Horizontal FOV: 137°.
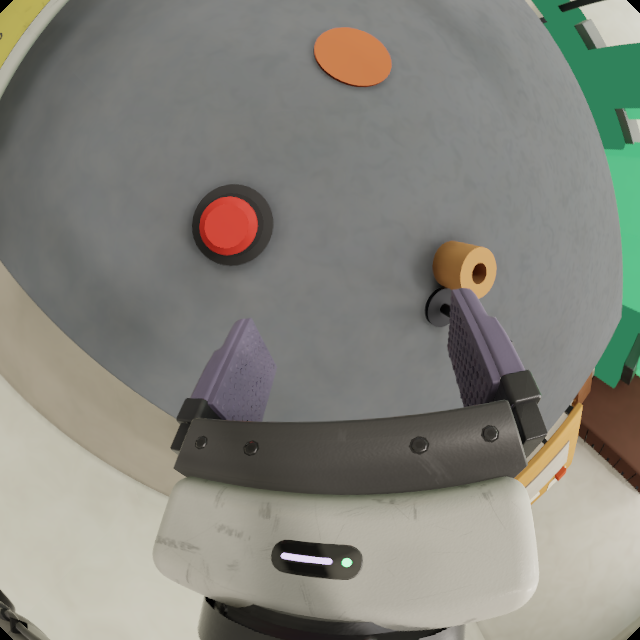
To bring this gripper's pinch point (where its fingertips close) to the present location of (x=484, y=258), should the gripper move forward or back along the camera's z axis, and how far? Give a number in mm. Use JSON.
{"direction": "forward", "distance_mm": 156}

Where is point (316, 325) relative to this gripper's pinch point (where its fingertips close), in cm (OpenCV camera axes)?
(-2.1, 0.0, 20.6)

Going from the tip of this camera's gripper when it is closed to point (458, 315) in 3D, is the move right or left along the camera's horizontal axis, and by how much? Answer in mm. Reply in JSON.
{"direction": "right", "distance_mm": 41}

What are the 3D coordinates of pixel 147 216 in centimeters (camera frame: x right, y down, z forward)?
(-19.4, -11.7, 24.2)

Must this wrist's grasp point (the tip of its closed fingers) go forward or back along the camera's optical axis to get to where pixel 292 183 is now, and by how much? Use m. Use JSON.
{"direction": "forward", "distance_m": 0.137}

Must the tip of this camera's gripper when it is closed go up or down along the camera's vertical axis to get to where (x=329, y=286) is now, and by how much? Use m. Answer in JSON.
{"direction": "up", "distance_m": 0.047}

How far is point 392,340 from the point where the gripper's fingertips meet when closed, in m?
0.257

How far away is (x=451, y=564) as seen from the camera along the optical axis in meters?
0.031

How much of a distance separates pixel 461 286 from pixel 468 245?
0.056 meters

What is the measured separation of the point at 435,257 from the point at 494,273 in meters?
0.085

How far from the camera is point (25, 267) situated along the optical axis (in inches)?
8.12

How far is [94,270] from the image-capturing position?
244mm

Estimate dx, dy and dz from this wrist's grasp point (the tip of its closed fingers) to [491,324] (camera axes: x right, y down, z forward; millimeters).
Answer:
(46, -5, -46)

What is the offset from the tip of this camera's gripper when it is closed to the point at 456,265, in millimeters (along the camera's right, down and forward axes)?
(150, -73, 162)

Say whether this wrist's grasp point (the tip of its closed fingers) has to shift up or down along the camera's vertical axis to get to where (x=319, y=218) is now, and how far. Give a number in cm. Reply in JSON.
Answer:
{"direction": "up", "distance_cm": 12.2}

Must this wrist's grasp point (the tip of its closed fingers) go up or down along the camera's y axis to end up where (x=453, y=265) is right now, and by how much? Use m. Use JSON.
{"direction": "up", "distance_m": 0.074}

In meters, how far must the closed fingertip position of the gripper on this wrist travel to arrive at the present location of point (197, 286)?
0.227

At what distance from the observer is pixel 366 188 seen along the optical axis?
0.937 ft

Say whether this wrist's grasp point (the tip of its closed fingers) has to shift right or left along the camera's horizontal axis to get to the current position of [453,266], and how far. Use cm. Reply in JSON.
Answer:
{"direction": "right", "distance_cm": 14.8}

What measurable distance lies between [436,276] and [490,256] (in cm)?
8.2
